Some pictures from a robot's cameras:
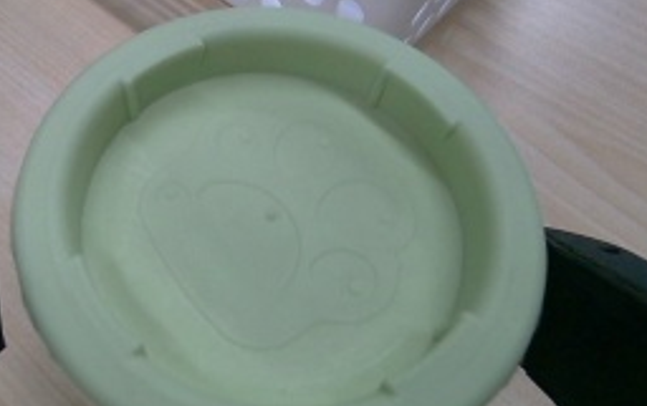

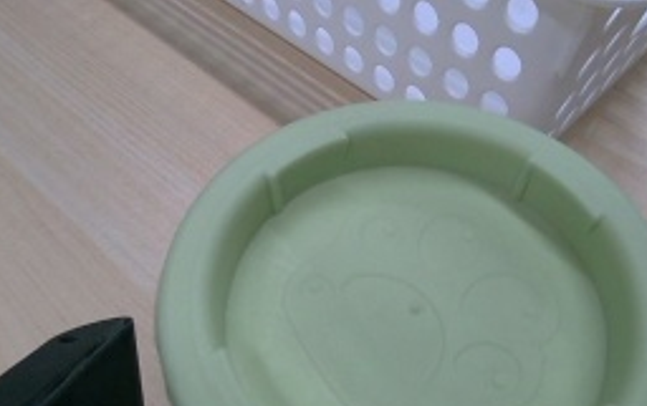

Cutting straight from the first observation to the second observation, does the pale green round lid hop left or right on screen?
right
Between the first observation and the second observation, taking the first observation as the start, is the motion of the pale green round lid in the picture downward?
yes
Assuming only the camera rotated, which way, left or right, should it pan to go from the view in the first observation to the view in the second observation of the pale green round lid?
left
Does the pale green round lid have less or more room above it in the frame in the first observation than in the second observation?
less
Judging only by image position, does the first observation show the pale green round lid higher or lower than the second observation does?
higher
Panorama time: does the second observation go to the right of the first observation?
no
